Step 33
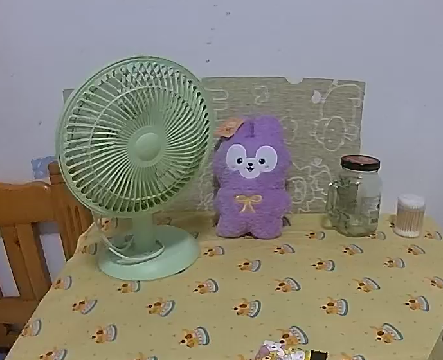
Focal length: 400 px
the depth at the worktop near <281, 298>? About 518 millimetres.
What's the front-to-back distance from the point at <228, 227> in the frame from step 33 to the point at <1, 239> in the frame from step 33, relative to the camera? About 117 millimetres.
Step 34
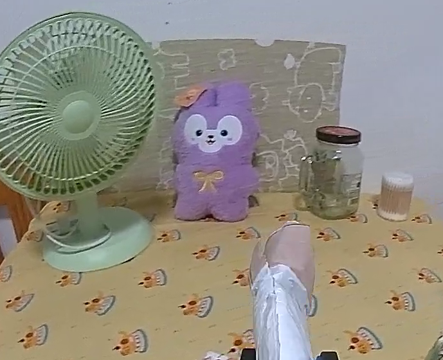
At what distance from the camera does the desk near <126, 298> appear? About 443 millimetres.
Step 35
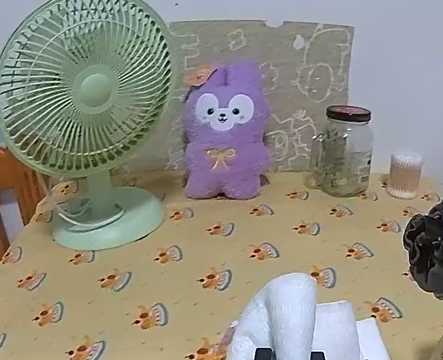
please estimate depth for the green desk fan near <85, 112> About 403 millimetres.
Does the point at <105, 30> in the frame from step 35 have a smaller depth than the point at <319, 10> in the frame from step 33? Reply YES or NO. YES.
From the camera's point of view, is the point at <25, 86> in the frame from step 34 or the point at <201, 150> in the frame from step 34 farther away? The point at <201, 150> in the frame from step 34.
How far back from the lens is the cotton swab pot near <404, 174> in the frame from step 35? About 610 millimetres.
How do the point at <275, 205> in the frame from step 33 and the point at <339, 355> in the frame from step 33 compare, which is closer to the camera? The point at <339, 355> in the frame from step 33.
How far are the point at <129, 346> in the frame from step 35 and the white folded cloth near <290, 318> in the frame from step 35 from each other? About 272 millimetres.
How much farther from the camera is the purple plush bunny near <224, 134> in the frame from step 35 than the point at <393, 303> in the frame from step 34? 200 millimetres.
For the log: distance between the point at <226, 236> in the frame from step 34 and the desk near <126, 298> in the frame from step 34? About 186 millimetres.
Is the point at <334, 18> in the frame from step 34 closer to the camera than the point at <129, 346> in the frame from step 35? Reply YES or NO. NO.
